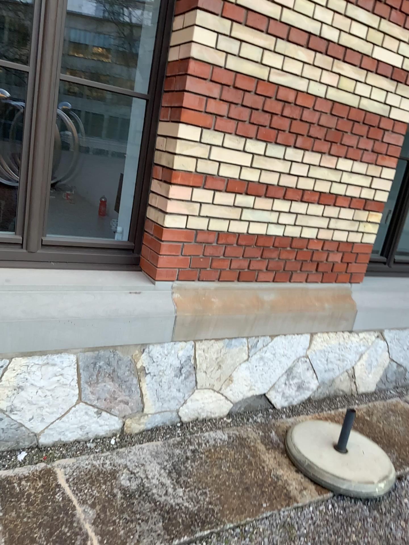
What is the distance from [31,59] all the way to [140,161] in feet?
2.24

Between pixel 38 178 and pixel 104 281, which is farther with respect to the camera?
pixel 104 281

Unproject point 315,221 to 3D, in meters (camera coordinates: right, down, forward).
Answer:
(0.67, -0.27, 2.72)

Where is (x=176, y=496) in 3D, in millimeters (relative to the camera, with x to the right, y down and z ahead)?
(-122, 1041, 2049)

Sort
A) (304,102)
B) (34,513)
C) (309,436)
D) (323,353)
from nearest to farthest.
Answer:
(34,513)
(304,102)
(309,436)
(323,353)

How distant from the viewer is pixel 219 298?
2.50 metres

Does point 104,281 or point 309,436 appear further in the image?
point 309,436

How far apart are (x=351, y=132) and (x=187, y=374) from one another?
1680mm

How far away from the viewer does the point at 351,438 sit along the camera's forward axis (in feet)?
8.46

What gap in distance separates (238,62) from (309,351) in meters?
1.78

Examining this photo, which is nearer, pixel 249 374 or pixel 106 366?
pixel 106 366

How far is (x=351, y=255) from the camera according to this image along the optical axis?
9.77 ft

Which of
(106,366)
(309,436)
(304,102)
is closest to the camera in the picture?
(106,366)

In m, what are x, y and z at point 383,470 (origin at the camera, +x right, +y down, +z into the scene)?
(0.95, 1.08, 2.40)

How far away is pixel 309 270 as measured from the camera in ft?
9.23

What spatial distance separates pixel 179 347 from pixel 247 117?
4.07ft

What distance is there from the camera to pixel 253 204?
2.46 metres

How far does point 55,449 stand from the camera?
220 cm

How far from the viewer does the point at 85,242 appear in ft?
7.70

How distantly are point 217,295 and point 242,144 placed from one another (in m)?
0.82

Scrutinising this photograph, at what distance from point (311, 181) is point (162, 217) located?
3.00 ft

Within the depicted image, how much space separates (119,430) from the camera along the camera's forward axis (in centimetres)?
238

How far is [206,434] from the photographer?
255 cm
